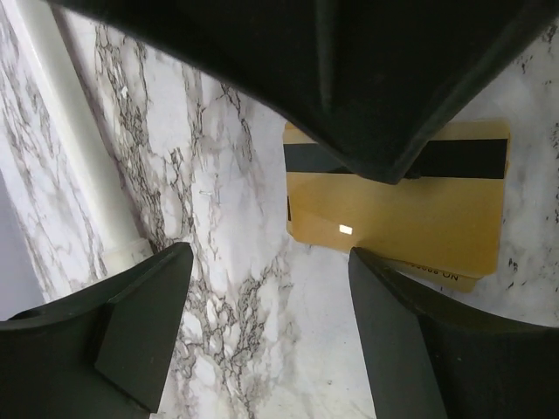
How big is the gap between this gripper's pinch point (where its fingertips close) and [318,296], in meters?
0.045

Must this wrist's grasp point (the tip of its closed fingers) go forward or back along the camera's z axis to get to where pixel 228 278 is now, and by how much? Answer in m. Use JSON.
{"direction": "forward", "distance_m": 0.068}

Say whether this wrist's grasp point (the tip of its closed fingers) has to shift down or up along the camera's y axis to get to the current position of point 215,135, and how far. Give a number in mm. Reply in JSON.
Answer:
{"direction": "up", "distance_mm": 61}

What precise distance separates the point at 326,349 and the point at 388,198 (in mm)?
97

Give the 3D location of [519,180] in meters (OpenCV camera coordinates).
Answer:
(0.077, -0.011, 0.110)

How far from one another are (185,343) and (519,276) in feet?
0.801

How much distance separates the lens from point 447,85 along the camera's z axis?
57 mm

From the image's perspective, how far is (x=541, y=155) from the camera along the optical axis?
10.4 centimetres

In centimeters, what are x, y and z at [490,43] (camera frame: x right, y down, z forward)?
(2.6, -2.1, 4.2)

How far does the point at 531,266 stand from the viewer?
0.115 meters

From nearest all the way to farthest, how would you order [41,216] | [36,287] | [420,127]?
[420,127]
[41,216]
[36,287]

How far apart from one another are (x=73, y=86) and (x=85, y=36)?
3.4 centimetres

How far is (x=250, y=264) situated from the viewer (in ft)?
0.659

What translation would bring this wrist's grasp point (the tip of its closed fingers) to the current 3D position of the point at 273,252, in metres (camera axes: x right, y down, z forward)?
(0.002, 0.002, 0.037)

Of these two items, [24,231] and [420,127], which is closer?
[420,127]

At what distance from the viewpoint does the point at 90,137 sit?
0.764 ft

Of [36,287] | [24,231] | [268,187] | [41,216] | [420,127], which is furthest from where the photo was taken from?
[36,287]

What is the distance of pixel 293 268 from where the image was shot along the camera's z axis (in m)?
0.181

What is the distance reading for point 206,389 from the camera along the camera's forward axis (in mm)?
284

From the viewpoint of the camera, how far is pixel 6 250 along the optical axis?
46.0 cm

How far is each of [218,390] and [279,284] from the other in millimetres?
140

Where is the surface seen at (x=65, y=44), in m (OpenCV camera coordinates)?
(-0.148, -0.116, 0.232)

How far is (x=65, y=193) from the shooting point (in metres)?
0.326

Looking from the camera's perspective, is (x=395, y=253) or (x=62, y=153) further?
(x=62, y=153)

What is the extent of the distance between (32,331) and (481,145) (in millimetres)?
126

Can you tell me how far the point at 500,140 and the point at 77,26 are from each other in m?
0.259
